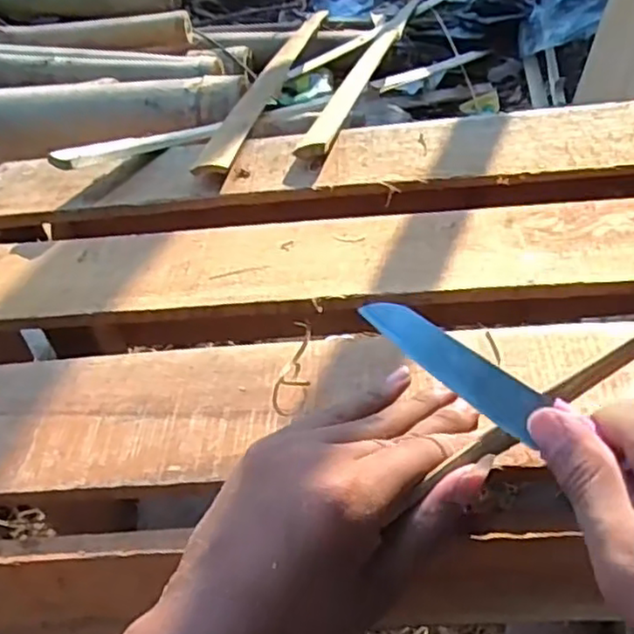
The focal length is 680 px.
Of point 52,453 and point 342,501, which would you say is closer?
point 342,501

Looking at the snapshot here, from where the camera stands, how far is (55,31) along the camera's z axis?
1.193 metres

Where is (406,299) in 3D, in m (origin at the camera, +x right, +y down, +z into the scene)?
(0.052, -0.010, 0.391)

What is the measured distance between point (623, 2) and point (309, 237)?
68.5 centimetres

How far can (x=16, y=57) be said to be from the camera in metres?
1.046

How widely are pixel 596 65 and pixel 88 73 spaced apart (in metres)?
0.762

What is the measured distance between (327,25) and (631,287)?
41.29 inches

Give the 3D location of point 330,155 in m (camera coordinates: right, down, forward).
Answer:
(0.010, -0.123, 0.514)

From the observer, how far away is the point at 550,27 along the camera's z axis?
1172 millimetres

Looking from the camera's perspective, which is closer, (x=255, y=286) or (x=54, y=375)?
(x=54, y=375)

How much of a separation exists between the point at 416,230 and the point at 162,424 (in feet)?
0.676

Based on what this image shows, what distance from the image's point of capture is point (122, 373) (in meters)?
0.362

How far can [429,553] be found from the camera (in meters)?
0.258

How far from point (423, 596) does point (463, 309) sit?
0.158m

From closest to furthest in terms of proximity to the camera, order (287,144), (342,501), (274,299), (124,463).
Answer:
(342,501) < (124,463) < (274,299) < (287,144)

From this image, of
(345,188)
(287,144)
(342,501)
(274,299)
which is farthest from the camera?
(287,144)

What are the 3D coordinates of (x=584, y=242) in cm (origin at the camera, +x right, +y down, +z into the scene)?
(16.3, -4.5, 41.1)

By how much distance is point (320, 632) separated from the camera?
0.841 feet

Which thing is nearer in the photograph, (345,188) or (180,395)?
(180,395)

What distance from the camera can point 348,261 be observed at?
0.422 m

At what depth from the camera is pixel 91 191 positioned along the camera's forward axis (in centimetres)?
51.7

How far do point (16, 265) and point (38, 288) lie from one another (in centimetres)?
3.6

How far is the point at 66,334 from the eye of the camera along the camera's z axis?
609 millimetres
